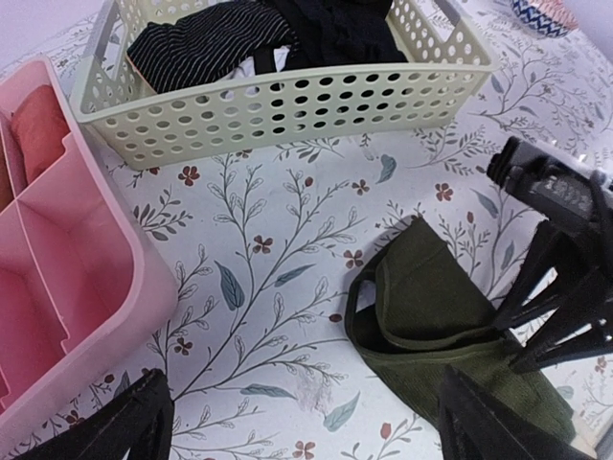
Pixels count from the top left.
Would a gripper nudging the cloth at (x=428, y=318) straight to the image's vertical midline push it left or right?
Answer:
Left.
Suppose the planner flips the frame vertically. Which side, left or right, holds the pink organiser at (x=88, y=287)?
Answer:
Left.
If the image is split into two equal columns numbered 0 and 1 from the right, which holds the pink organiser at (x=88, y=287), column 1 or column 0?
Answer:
Column 1.
